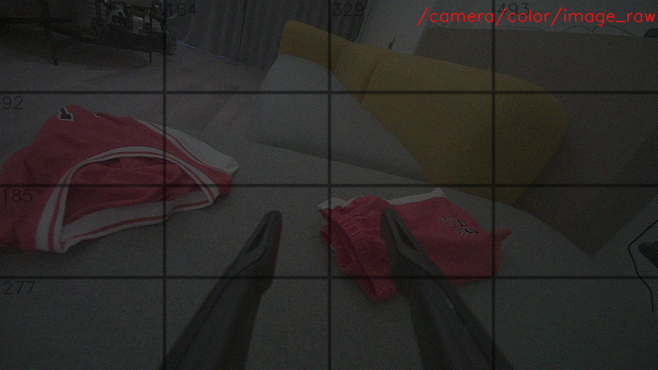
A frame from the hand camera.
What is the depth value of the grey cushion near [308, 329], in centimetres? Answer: roughly 21.0 centimetres
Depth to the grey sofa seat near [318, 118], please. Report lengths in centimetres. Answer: roughly 78.3 centimetres
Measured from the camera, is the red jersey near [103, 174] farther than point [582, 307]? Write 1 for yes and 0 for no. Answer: 0
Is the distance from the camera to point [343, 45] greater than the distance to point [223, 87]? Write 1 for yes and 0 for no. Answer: 1
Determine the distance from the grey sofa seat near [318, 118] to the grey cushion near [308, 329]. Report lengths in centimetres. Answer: roughly 65.2 centimetres
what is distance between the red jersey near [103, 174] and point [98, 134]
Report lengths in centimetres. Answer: roughly 6.3 centimetres
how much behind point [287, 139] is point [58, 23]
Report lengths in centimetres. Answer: roughly 113.2 centimetres
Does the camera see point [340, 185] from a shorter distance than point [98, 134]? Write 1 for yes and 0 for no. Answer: 0
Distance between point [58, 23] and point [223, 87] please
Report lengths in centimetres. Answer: roughly 133.8 centimetres
